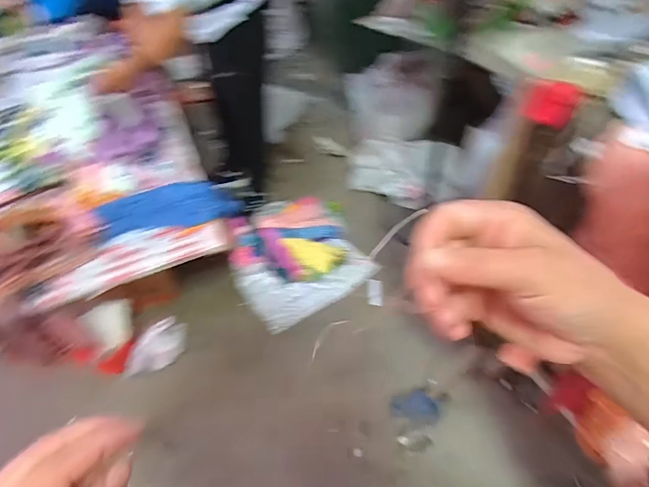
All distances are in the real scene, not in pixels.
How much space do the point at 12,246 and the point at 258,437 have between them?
2.624 feet

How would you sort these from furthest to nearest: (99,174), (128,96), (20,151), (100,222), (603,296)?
(128,96)
(20,151)
(99,174)
(100,222)
(603,296)

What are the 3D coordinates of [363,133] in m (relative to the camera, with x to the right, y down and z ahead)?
(0.227, -0.635, 2.248)

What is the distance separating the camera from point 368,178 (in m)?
1.890

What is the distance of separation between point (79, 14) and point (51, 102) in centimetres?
80.1

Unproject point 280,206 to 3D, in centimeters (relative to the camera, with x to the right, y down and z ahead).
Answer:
(-21.9, -18.3, 195.5)

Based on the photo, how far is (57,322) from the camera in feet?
3.983

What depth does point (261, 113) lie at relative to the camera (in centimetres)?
182.5

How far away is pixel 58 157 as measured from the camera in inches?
48.81

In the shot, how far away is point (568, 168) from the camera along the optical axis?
548 millimetres

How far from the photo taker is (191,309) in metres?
1.550

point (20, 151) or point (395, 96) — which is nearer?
point (20, 151)

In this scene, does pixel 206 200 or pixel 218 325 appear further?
pixel 218 325

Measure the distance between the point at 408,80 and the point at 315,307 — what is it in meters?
1.208

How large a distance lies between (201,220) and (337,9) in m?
1.991

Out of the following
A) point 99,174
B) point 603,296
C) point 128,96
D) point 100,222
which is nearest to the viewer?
point 603,296

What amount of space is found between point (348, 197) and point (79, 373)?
1341 millimetres

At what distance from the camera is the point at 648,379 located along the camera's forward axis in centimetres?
19.1

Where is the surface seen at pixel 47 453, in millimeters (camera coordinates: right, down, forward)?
(-126, 95, 178)

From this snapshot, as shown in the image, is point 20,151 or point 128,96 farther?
point 128,96

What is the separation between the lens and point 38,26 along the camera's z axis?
1.747 metres

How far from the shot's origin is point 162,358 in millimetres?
1343

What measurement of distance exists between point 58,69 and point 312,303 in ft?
4.399
